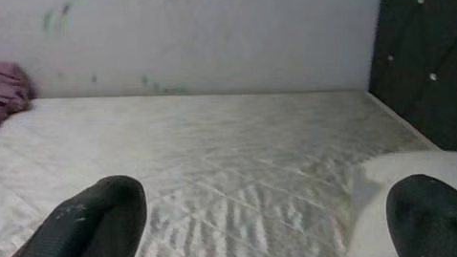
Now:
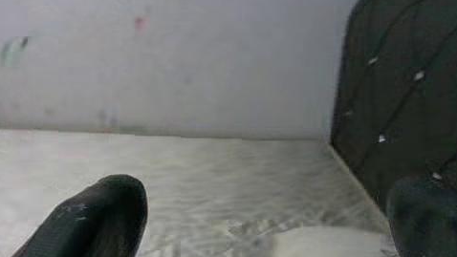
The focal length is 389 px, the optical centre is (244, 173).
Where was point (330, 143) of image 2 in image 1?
[369, 91]
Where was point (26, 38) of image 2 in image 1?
[67, 5]
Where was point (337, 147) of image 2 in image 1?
[376, 94]
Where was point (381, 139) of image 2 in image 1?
[433, 77]
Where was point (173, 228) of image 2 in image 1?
[248, 172]
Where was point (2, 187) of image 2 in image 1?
[73, 147]
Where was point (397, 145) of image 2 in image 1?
[452, 80]
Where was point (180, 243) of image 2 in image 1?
[259, 182]
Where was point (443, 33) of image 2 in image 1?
out of view
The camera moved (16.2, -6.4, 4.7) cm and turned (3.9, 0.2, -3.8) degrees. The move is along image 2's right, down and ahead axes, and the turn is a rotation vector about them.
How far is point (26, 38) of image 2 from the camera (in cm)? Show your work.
In image 1: (67, 5)
Lens distortion: small
Without the rotation = (67, 5) rotated by (-3.9, -0.2, 3.8) degrees = (81, 24)
Parallax in x = 81 − 26 = 55 px
Pixels from centre = 81 − 244 = -163 px
Depth = (focal length × move right − pixels from centre × move ahead) / parallax = (389 × 16.2 − (-163) × 4.7) / 55 = (6301.8 − (-766.1)) / 55 = 7067.9 / 55 = 128.5 cm
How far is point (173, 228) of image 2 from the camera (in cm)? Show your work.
In image 1: (248, 172)
Lens distortion: small
Without the rotation = (248, 172) rotated by (-3.9, -0.2, 3.8) degrees = (246, 199)
Parallax in x = 246 − 173 = 73 px
Pixels from centre = 246 − 244 = 2 px
Depth = (focal length × move right − pixels from centre × move ahead) / parallax = (389 × 16.2 − 2 × 4.7) / 73 = (6301.8 − 9.4) / 73 = 6292.4 / 73 = 86.2 cm
